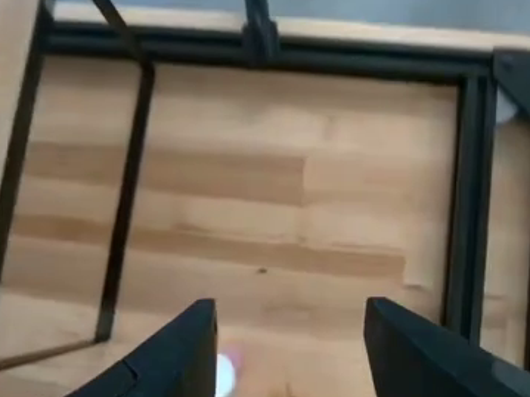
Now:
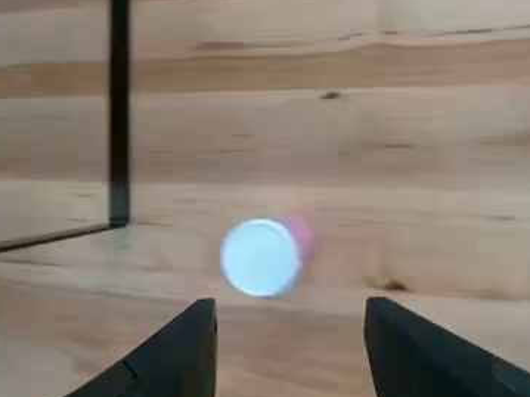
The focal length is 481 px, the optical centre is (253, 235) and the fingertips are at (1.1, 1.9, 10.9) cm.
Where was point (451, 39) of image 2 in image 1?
[336, 248]
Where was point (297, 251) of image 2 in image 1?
[238, 375]
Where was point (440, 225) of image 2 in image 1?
[324, 362]
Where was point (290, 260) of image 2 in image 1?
[233, 380]
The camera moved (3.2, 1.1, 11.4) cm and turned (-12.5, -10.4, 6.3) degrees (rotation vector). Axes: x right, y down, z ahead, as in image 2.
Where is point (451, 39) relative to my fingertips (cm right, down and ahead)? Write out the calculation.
Match in image 1: (336, 248)
Lens distortion: small
Corrected for the turn = (336, 248) rotated by (12.5, 10.4, -6.3) degrees = (428, 125)
Disparity in y = 125 - 39 = 86 px
Pixels from centre = 125 - 235 = -110 px
Depth = (focal length × move down - pixels from centre × move ahead) / disparity = (481 × 1.1 - (-110) × 11.4) / 86 = (529.1 - (-1254)) / 86 = 1783.1 / 86 = 20.7 cm
Right of the camera ≈ 8.6 cm
Down from the camera ≈ -8.6 cm
Offset = (right, down, depth) - fingertips = (8.6, -8.6, 20.7) - (1.1, 1.9, 10.9) = (7.5, -10.5, 9.8) cm
Would the fingertips close on that exact spot? no
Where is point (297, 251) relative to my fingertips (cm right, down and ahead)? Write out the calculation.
Match in image 1: (238, 375)
Lens distortion: small
Corrected for the turn = (238, 375) rotated by (12.5, 10.4, -6.3) degrees = (334, 263)
Disparity in x = 334 - 297 = 37 px
Pixels from centre = 334 - 253 = 81 px
Depth = (focal length × move right - pixels from centre × move ahead) / disparity = (481 × 3.2 - 81 × 11.4) / 37 = (1539.2 - 923.4) / 37 = 615.8 / 37 = 16.6 cm
Right of the camera = (x - centre x) × depth / focal length = (297 - 253) × 16.6 / 481 = 1.5 cm
Down from the camera = (y - centre y) × depth / focal length = (251 - 235) × 16.6 / 481 = 0.6 cm
Offset = (right, down, depth) - fingertips = (1.5, 0.6, 16.6) - (1.1, 1.9, 10.9) = (0.4, -1.3, 5.7) cm
Would the fingertips close on that exact spot? no
